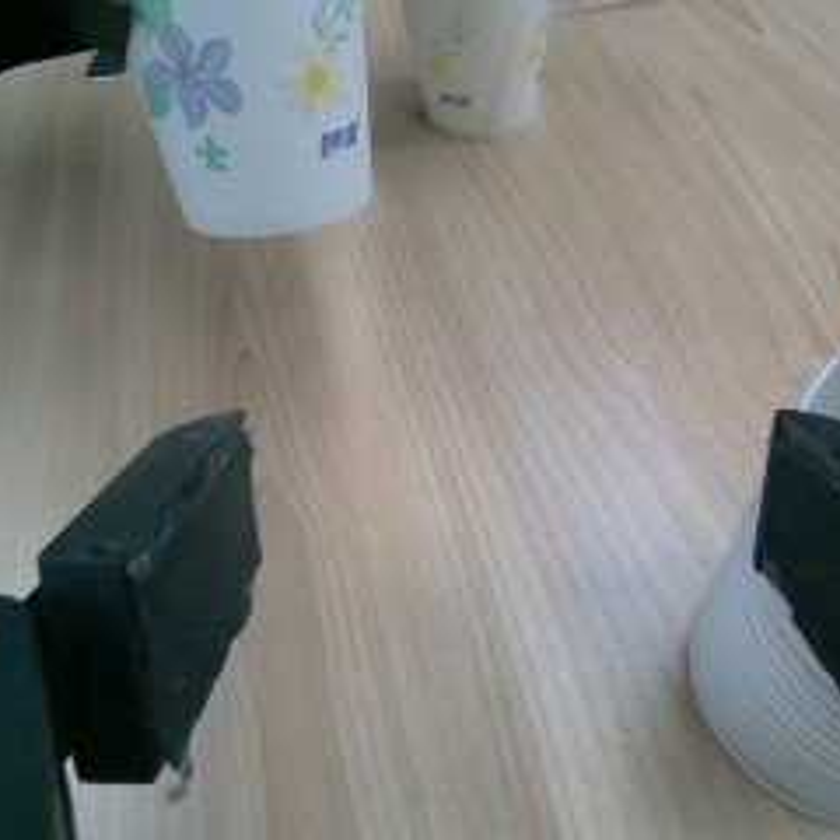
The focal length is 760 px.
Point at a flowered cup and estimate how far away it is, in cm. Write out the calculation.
Location: (250, 64)
Edge pixels: (148, 119), (365, 119)
Size in pixels = 365 - 148 = 217 px
True size: about 5.3 cm
Distance from the camera = focal length * true size / size in pixels = 760 * 5.3 / 217 = 18.6 cm
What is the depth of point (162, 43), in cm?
17.3
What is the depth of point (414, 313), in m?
0.285
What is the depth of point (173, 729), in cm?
7.5
